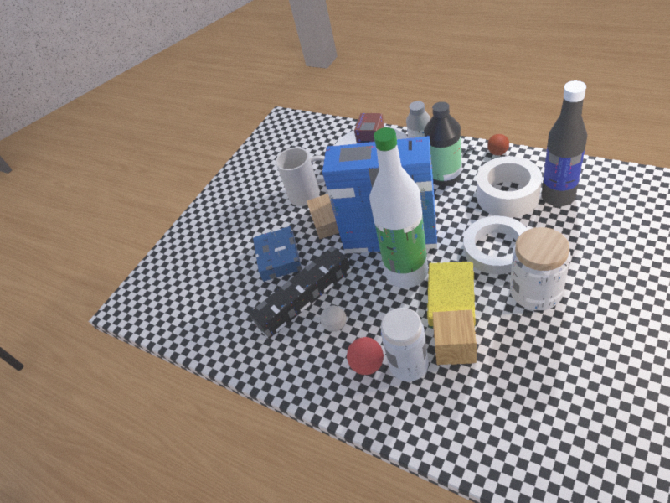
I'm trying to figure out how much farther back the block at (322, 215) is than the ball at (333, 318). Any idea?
approximately 165mm
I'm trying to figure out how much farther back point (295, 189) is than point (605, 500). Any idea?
approximately 416mm
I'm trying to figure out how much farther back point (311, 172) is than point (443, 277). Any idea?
approximately 183mm
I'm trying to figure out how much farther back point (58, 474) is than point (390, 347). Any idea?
approximately 974mm
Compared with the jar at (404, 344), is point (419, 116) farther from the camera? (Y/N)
Y
